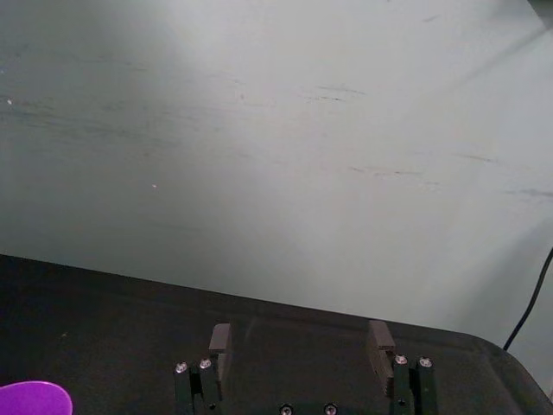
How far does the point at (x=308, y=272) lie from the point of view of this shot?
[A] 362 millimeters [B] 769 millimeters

B

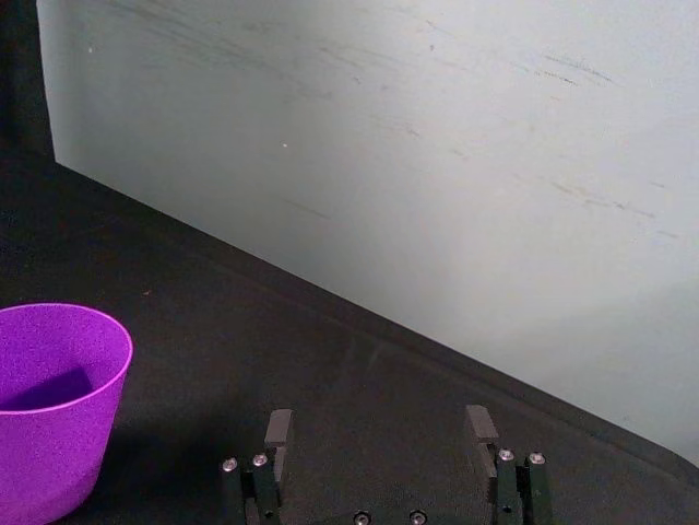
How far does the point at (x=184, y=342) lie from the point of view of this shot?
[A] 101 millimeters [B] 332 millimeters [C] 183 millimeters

B

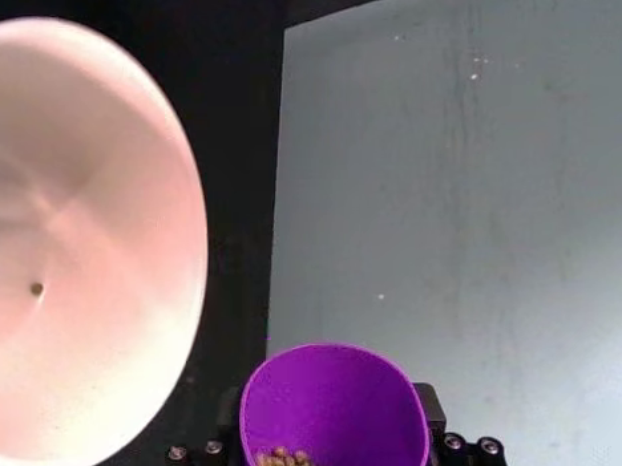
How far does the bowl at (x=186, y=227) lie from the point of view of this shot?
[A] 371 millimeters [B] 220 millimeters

B

